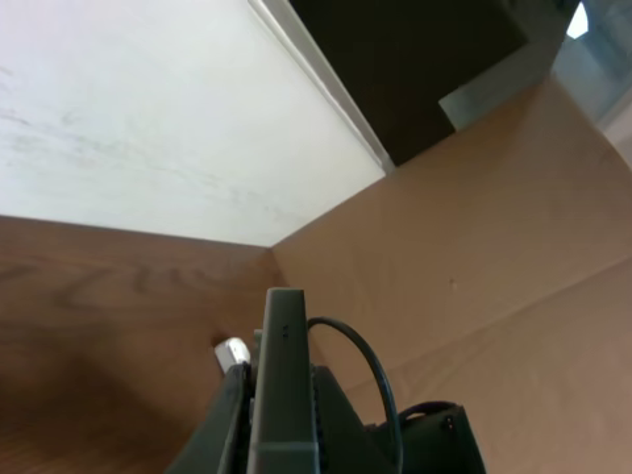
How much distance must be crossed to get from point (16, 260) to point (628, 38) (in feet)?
11.180

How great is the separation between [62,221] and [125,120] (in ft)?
0.657

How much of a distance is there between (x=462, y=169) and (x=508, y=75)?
24.1cm

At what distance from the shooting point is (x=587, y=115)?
92.2 centimetres

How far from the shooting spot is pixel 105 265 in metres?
0.565

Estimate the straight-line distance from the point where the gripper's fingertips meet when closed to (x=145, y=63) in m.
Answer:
0.365

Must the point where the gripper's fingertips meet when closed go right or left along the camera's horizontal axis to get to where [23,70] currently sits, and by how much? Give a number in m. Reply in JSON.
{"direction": "left", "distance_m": 0.220}

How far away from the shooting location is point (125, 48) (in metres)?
0.346

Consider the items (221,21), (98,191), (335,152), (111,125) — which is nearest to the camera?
(221,21)

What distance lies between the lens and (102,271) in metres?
0.551

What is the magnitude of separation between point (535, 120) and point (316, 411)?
1.040 m

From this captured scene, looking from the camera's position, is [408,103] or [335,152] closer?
[335,152]

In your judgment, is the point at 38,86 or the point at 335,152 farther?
the point at 335,152

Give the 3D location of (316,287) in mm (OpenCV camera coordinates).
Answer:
(0, 128, 1088)

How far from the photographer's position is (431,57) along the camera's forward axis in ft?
2.748

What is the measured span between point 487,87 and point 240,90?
741mm

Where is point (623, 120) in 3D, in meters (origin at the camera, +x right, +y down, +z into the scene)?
(1.654, -0.628, 2.378)

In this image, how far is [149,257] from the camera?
2.166 ft

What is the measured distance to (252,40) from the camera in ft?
1.362

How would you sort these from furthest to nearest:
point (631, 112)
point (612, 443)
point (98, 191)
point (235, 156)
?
point (631, 112) > point (612, 443) > point (235, 156) > point (98, 191)

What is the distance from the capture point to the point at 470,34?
84.2 cm

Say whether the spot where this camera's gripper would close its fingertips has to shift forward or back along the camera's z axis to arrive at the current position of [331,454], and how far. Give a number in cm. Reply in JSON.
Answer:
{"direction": "back", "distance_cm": 3.5}

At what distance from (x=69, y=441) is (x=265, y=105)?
0.421 m

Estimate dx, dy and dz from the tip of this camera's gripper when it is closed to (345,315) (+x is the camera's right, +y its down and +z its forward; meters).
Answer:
(0.077, 0.158, 0.958)

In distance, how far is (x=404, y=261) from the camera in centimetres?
101.8

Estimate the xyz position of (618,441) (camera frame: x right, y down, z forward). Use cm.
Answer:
(58.1, 39.5, 84.7)
